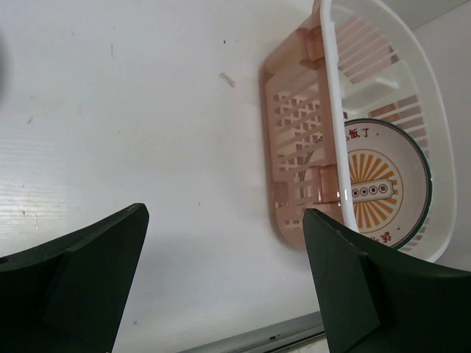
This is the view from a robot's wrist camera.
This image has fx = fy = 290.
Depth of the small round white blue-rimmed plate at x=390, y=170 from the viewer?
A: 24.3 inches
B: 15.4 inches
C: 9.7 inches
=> B
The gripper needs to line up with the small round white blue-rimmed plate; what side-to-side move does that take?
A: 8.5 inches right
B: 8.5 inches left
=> A
